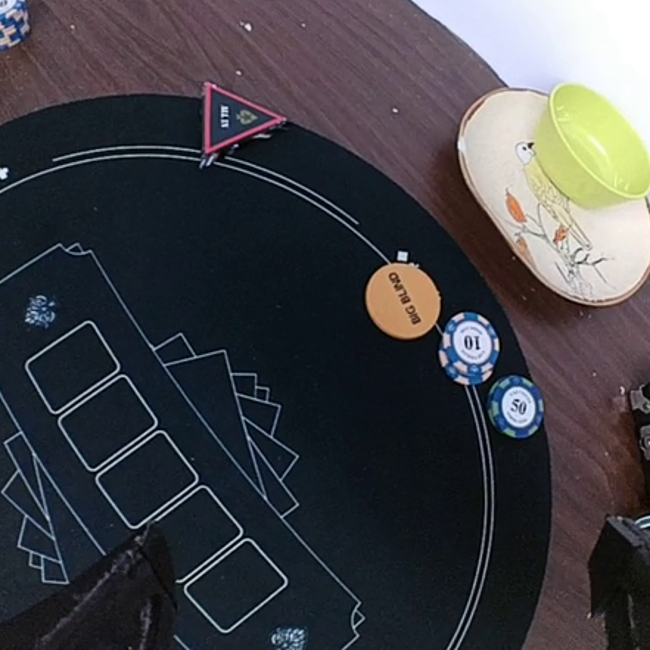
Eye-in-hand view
Q: Which way to the blue-white chip seen at (515, 400) from the tool tip, left or right?
A: right
Q: how far forward must the claw go to be level with the red triangle marker
(Unit: inches)
A: about 10.2 in
Q: How far ahead of your fingertips is the green bowl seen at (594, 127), counting only the way the gripper faces in inches?
A: about 14.1 in
Q: How far must the arm move sideways so the gripper is aligned with the orange disc in inches?
A: right: 0.5 in
Q: lateral offset of the red triangle marker from the end effector's fingertips. (Unit: inches)
A: left: 3.8 in
